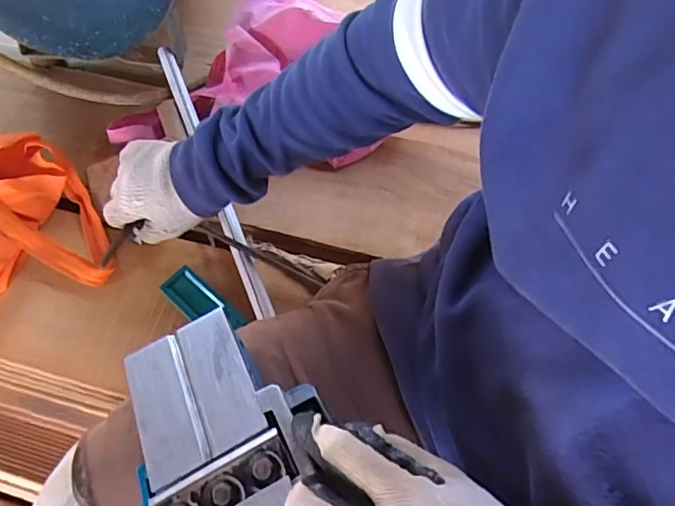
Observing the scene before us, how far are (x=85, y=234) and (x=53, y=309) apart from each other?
9.7cm

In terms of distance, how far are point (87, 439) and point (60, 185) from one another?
0.34 m

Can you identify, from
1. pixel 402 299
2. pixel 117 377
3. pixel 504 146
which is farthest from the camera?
pixel 117 377

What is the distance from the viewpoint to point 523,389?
0.969 feet

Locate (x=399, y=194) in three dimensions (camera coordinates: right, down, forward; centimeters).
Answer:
(7.4, -7.6, 66.6)

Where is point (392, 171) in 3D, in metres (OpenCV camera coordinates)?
(0.068, -0.107, 0.684)

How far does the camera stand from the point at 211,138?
49.3 centimetres

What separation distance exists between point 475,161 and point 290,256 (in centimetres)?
27.6

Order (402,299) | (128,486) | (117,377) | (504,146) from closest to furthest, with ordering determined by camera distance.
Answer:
(504,146) → (128,486) → (402,299) → (117,377)

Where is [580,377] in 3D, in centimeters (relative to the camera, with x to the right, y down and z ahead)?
(11.4, 5.8, 27.5)

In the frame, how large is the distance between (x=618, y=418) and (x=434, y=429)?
0.13 meters

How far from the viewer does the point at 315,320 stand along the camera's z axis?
1.420ft

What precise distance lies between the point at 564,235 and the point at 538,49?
87mm

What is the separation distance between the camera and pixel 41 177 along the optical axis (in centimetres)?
59.8

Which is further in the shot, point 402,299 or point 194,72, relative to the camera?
point 194,72

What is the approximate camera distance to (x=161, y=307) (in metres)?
0.58

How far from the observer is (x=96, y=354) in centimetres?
55.4

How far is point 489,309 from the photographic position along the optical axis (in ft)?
1.06

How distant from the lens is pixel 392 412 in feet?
1.30

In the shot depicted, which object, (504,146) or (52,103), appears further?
(52,103)

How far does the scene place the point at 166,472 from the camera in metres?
0.31

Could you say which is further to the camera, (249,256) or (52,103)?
(52,103)

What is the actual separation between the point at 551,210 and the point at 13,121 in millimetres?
716
